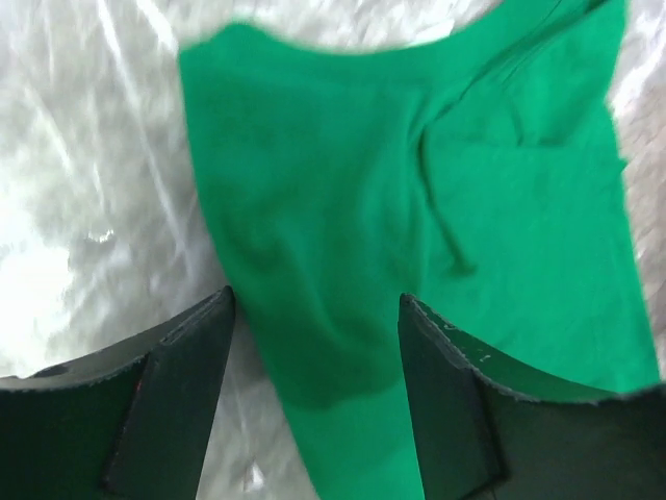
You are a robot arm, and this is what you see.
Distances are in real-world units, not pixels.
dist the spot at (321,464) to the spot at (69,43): 18.1 cm
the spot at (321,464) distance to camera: 17.3 cm
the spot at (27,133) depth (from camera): 12.5 cm
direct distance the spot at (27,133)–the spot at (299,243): 9.5 cm
